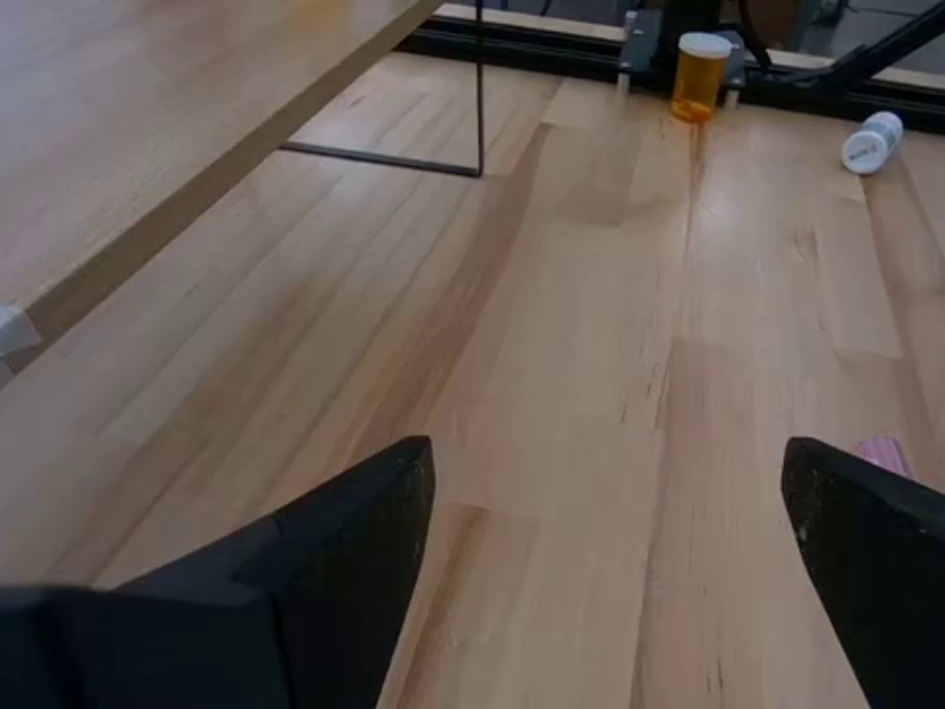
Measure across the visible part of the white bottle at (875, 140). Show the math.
True span ≈ 6.3 cm
Opposite edges: (849, 170), (897, 118)
Span in pixels = √((897 − 849)² + (170 − 118)²) = 71 px
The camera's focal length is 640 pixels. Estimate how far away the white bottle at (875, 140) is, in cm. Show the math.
Distance from the camera = focal length × true span / span in pixels = 640 × 6.3 / 71 = 56.8 cm
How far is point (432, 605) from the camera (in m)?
0.25
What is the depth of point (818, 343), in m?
0.38
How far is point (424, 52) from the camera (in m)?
0.67
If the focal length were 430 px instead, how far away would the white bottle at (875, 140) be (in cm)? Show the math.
Distance from the camera = focal length × true span / span in pixels = 430 × 6.3 / 71 = 38.2 cm
